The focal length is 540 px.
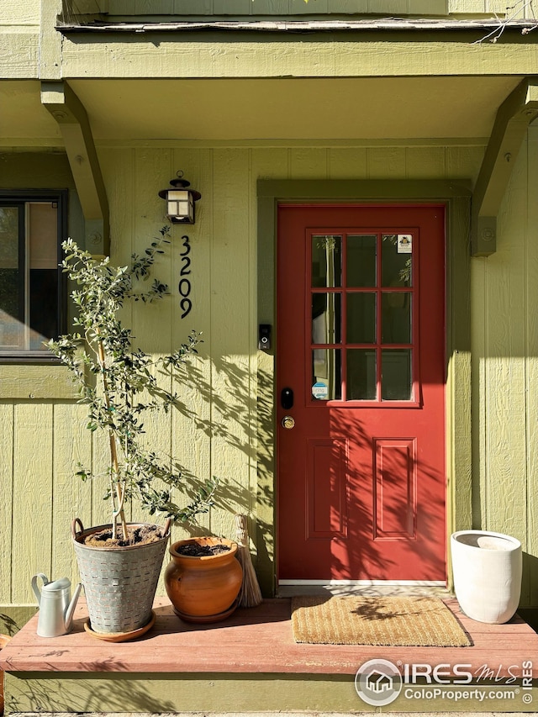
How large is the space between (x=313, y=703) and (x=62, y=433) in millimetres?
1730

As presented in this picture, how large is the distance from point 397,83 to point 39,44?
59.5 inches

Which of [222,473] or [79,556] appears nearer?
[79,556]

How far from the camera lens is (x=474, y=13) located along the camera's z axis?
272 centimetres

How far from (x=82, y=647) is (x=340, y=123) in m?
2.67

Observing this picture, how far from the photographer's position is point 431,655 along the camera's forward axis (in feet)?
7.26

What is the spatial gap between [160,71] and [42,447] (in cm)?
190

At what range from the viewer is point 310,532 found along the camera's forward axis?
9.48 feet

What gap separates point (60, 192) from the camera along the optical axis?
2807 millimetres

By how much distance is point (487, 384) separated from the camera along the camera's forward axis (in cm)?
281

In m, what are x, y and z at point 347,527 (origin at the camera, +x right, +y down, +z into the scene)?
(0.42, 0.91, 2.89)

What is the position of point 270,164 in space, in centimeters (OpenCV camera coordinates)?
(1, -102, 282)

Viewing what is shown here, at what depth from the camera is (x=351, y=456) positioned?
289 centimetres

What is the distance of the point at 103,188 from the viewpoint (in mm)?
2770

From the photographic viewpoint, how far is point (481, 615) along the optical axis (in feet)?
8.11

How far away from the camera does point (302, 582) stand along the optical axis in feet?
9.48

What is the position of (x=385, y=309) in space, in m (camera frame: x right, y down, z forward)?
(0.63, -0.26, 2.90)

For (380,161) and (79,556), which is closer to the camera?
(79,556)

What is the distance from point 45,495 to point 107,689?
39.8 inches

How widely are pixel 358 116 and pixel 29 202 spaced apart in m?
1.74
